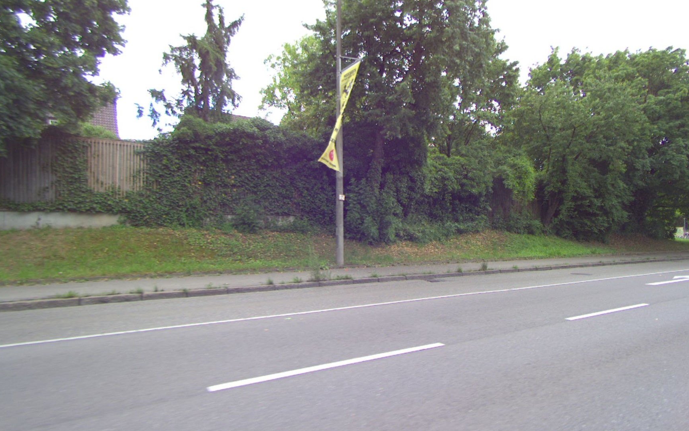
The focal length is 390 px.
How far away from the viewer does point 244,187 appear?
16008 mm

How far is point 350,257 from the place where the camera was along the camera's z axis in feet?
48.8

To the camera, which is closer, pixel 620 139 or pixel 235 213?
pixel 235 213

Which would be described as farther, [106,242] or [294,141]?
[294,141]

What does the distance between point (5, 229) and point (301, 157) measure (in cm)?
1041

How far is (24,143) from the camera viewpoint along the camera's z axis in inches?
421

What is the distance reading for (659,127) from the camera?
26866 millimetres

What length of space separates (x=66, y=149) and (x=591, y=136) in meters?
29.2

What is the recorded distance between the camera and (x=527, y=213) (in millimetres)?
26363

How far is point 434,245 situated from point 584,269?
20.3 ft

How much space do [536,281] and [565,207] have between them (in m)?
17.7

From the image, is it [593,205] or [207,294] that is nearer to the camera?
[207,294]

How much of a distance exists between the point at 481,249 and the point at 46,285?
1775 centimetres

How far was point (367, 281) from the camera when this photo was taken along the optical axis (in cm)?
1152

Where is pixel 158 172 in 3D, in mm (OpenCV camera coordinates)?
(-6776, -1500, 14144)

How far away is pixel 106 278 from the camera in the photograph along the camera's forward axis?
9.88m

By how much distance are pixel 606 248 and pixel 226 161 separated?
2384 centimetres

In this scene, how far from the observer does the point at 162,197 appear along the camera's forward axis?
14208 mm

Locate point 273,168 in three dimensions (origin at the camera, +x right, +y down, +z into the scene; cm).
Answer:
(-303, -193, 1680)

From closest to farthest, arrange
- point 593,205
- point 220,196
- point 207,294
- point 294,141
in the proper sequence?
point 207,294
point 220,196
point 294,141
point 593,205

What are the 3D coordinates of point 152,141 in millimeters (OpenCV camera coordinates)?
(-6919, -2574, 14045)

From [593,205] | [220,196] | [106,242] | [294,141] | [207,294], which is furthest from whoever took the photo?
[593,205]

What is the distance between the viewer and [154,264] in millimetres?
11386
